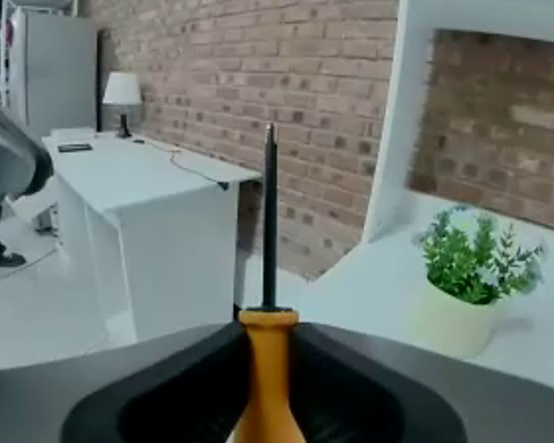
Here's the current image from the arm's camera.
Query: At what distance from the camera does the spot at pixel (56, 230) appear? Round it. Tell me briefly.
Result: Maybe 1.47 metres.
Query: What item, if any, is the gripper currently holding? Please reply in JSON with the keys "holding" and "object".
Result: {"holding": true, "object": "screwdriver with an orange handle"}
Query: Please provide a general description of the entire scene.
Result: A gripper in the foreground holds a screwdriver upright, with its tip pointing upward. Behind it is a room with a brick wall, a white desk bearing a small lamp, and a leafy plant in a pale pot resting on a white surface to the right. A tall, pale cabinet-like object stands in the background on the left.
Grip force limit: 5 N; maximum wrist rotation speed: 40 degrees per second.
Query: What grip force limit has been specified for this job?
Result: The specified grip force limit is 5 N.
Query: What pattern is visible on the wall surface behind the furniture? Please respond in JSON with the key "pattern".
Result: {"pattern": "brickwork"}
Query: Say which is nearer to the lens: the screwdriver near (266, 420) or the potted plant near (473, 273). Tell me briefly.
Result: Should be the screwdriver.
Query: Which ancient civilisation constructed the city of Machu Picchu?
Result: The Inca civilisation
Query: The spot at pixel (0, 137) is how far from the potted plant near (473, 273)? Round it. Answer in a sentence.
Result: I'd say 0.45 metres.
